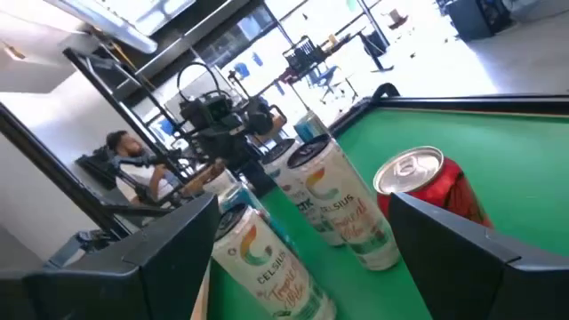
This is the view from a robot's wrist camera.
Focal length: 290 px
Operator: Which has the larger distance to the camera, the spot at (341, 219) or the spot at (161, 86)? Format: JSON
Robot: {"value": "spot at (161, 86)"}
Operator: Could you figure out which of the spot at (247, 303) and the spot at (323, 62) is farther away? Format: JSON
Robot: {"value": "spot at (323, 62)"}
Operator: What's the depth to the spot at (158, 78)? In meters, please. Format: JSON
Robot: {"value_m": 3.79}
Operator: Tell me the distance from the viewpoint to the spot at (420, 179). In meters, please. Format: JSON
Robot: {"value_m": 0.21}
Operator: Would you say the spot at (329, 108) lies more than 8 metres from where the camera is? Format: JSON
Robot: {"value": false}
